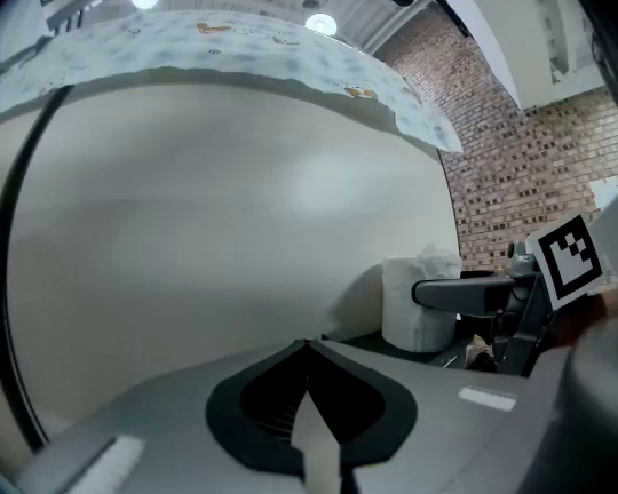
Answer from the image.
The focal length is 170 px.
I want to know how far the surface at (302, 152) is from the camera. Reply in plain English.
The surface at (302, 152) is at a depth of 217 mm.

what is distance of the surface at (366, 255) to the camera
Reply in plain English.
Seen from the camera, the surface at (366, 255) lies at a depth of 231 mm.

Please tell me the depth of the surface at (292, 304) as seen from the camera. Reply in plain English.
The estimated depth of the surface at (292, 304) from the camera is 184 mm.

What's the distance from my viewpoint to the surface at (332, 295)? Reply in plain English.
The depth of the surface at (332, 295) is 203 mm.

